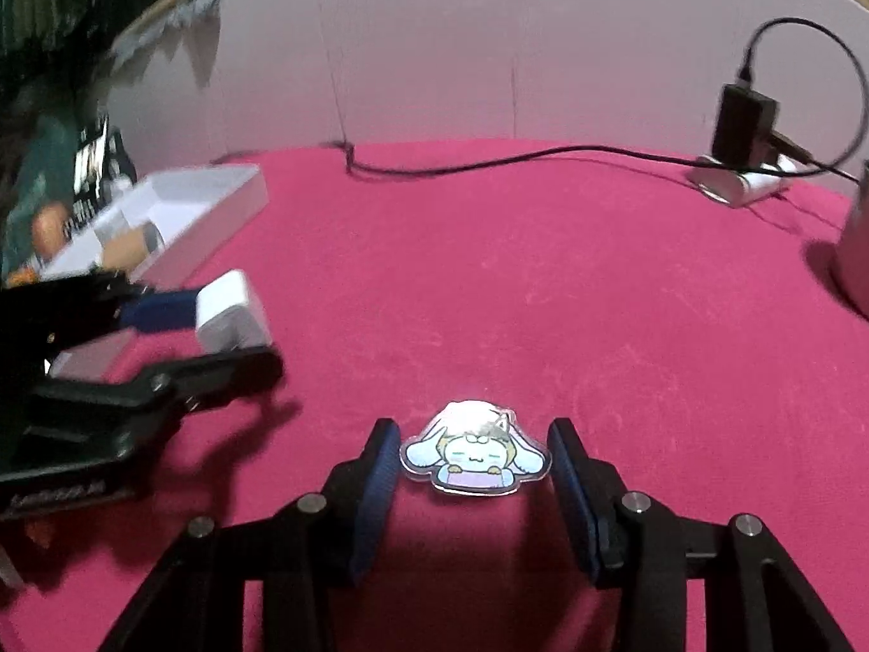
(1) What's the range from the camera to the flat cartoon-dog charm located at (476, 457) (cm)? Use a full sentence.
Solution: The estimated depth of the flat cartoon-dog charm located at (476, 457) from the camera is 10.8 centimeters.
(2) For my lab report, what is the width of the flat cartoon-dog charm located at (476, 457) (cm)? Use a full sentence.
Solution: Width-wise, the flat cartoon-dog charm located at (476, 457) comes in at 3.1 centimeters.
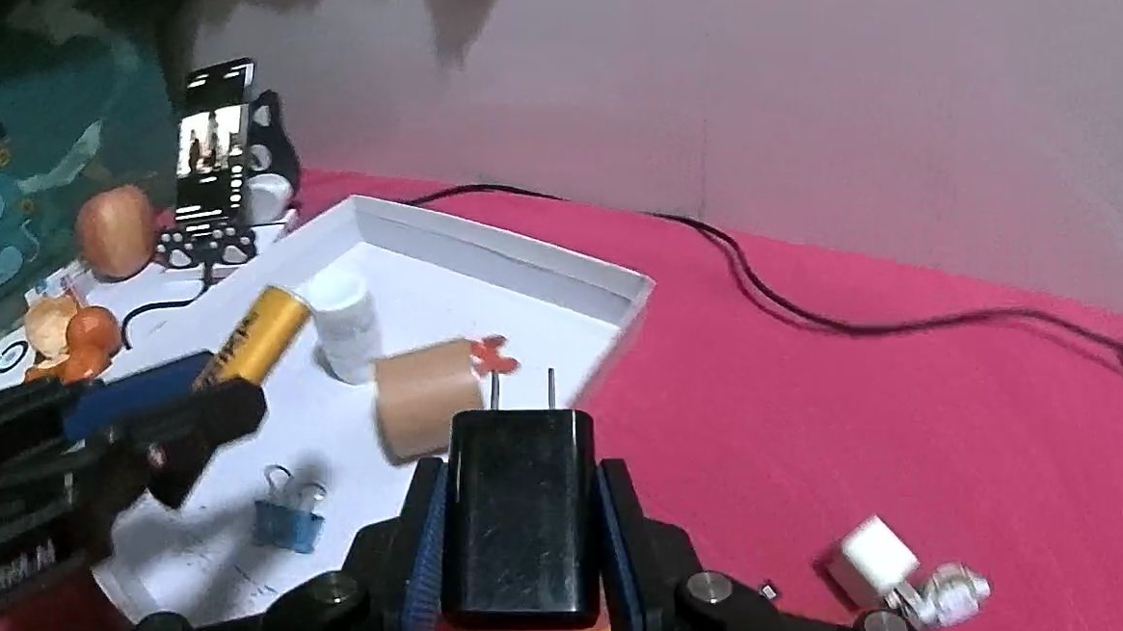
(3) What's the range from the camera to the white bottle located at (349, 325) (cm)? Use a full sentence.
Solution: The estimated depth of the white bottle located at (349, 325) from the camera is 30.5 centimeters.
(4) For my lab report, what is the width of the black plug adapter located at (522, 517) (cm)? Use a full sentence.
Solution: Width-wise, the black plug adapter located at (522, 517) comes in at 2.7 centimeters.
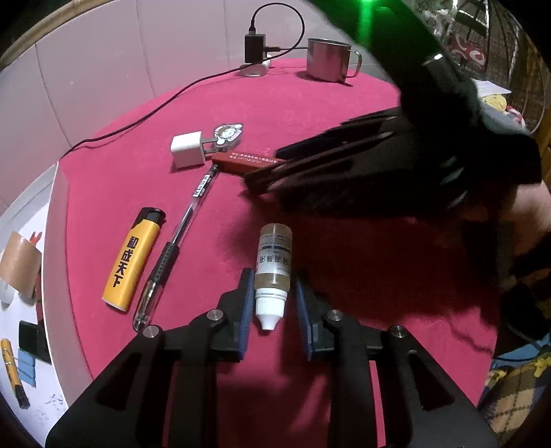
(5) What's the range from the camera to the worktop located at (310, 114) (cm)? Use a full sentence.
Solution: The estimated depth of the worktop located at (310, 114) from the camera is 25.0 centimeters.
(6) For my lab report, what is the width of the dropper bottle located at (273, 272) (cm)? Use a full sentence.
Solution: Width-wise, the dropper bottle located at (273, 272) comes in at 1.9 centimeters.
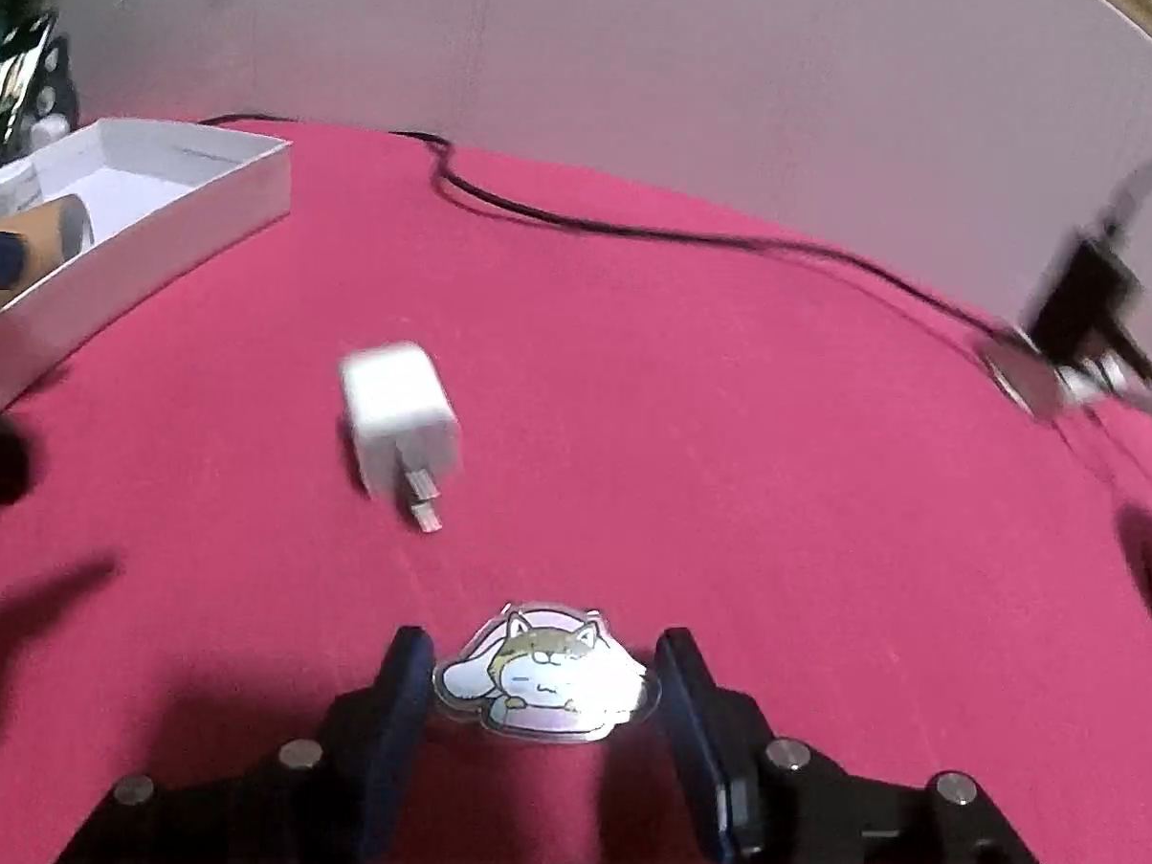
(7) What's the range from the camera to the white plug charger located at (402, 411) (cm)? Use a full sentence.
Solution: The estimated depth of the white plug charger located at (402, 411) from the camera is 13.6 centimeters.
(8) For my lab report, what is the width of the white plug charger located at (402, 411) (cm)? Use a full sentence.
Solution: Width-wise, the white plug charger located at (402, 411) comes in at 2.6 centimeters.
